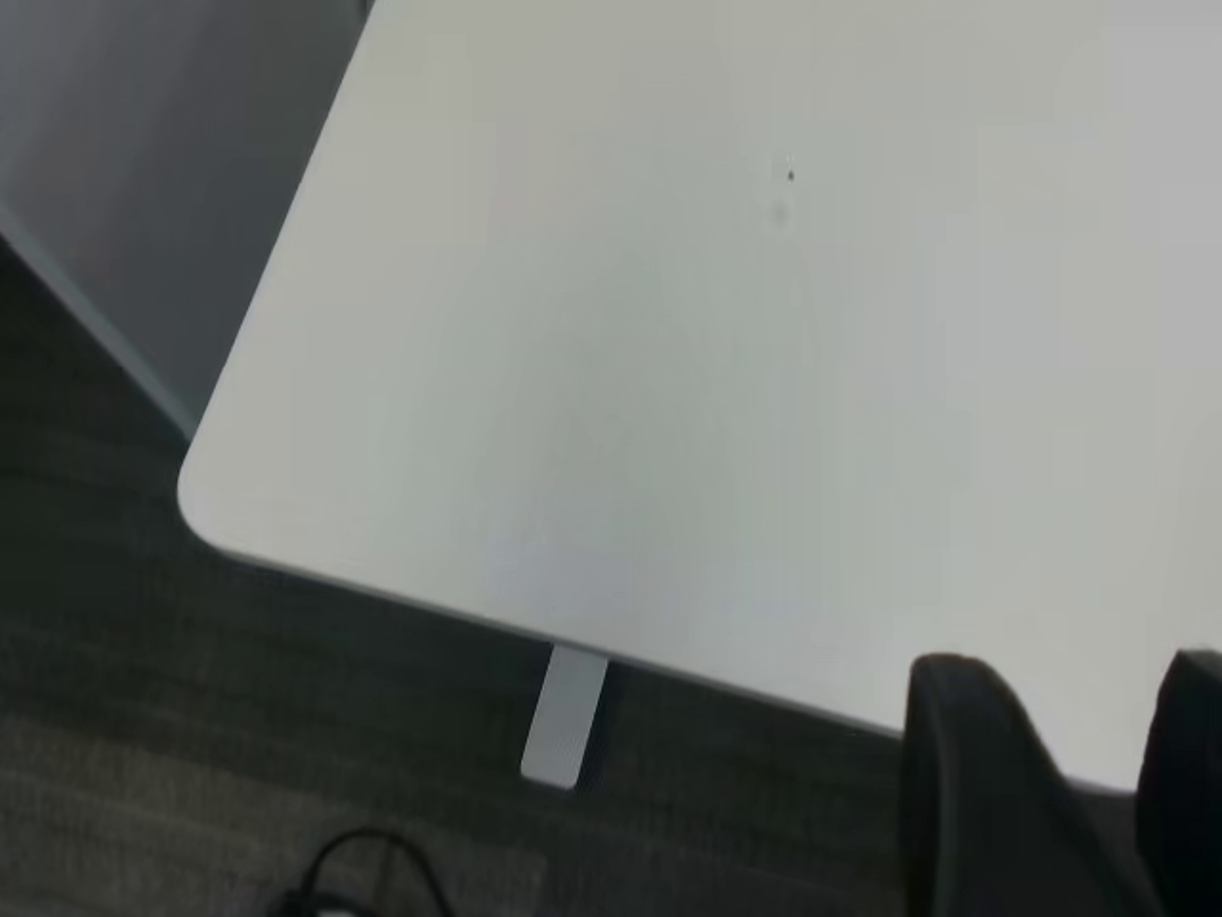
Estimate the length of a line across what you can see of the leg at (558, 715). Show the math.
Physical span ≈ 6.5 cm
Endpoints: (536, 710), (590, 724)
Span in the image = √((590 - 536)² + (724 - 710)²) = 56 px
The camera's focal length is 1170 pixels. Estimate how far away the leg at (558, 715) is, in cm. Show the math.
Distance from the camera = focal length · physical span / span in the image = 1170 · 6.5 / 56 = 135.8 cm
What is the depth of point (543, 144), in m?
0.554
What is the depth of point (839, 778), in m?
1.332
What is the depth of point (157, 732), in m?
1.397
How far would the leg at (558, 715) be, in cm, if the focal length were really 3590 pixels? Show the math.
Distance from the camera = focal length · physical span / span in the image = 3590 · 6.5 / 56 = 416.7 cm
